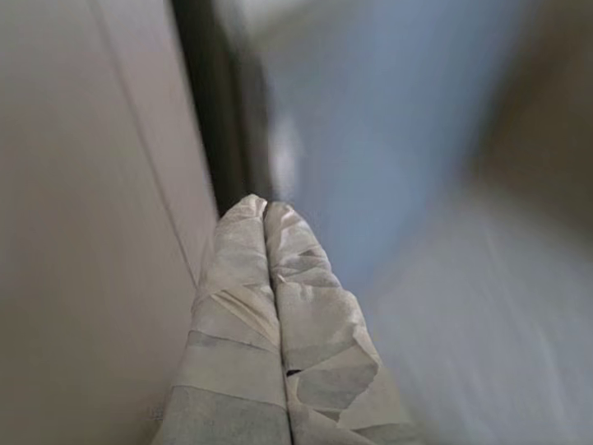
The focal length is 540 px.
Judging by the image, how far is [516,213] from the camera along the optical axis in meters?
1.358

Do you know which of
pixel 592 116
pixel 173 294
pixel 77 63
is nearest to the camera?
pixel 77 63

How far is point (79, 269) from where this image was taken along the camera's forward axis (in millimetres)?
556

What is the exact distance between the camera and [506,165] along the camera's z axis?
1430 mm

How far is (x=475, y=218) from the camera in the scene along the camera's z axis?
4.420 feet

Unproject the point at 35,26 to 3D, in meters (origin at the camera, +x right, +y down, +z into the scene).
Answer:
(-0.185, -0.139, 0.370)

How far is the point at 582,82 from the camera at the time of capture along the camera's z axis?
62.20 inches

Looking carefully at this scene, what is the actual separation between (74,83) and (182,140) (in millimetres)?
174

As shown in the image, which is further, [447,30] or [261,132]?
[447,30]

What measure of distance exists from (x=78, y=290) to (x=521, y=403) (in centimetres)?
91.1

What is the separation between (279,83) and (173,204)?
19.4 centimetres

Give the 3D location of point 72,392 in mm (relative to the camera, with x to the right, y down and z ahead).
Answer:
(-301, 229, 688)

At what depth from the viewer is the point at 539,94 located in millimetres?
1559

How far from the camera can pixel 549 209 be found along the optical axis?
136.5cm

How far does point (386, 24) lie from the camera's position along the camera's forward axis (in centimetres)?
66.0

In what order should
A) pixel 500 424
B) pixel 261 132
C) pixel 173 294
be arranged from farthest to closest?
pixel 500 424, pixel 173 294, pixel 261 132

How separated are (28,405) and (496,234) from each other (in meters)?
1.066

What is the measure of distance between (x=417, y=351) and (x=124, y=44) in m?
0.922

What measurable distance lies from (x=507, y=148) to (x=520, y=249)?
29.0 centimetres

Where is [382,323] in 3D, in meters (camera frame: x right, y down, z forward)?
(0.176, 0.217, 1.194)

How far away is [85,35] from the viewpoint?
1.342 ft

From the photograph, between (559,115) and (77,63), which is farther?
(559,115)

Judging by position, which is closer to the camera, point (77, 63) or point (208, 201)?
point (77, 63)
